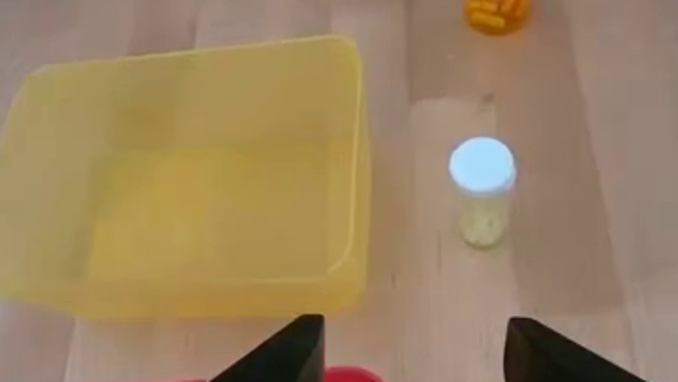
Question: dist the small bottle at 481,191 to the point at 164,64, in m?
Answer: About 0.174m

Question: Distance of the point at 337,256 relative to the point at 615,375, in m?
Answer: About 0.240m

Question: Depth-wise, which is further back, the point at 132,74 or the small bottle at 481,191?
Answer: The point at 132,74

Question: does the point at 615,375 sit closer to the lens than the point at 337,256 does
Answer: Yes

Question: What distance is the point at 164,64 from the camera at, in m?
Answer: About 0.318m

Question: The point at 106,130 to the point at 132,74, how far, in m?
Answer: About 0.052m

